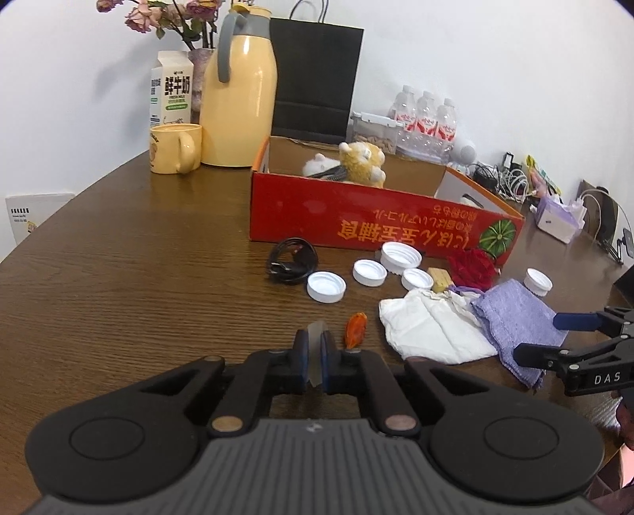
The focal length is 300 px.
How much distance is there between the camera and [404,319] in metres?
0.210

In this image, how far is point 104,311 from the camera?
0.178 m

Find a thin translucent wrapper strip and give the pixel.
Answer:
(315,336)

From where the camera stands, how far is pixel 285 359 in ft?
0.335

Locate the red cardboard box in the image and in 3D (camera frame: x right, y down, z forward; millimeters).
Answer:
[376, 229], at (61, -36, 291)

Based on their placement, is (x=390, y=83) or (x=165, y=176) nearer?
(x=165, y=176)

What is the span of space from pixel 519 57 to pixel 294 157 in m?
0.830

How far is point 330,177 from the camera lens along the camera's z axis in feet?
1.075

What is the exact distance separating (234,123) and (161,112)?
180 mm

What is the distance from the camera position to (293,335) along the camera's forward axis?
7.71 inches

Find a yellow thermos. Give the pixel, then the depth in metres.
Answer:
(237, 99), 0.435 metres

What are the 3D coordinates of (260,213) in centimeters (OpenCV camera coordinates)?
(-5.1, -4.8, 27.2)

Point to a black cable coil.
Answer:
(291, 259)

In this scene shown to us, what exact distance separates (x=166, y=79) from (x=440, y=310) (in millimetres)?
604

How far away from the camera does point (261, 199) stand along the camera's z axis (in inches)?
10.35

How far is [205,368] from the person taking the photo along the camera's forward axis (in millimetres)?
84

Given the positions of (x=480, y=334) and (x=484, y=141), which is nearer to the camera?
(x=480, y=334)

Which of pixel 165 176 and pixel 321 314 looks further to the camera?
pixel 165 176

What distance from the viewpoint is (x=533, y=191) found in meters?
0.731

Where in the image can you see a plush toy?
(362, 163)

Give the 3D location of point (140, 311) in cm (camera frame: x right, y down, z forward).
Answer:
(-12.7, 3.3, 18.7)

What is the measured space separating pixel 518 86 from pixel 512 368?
926 mm
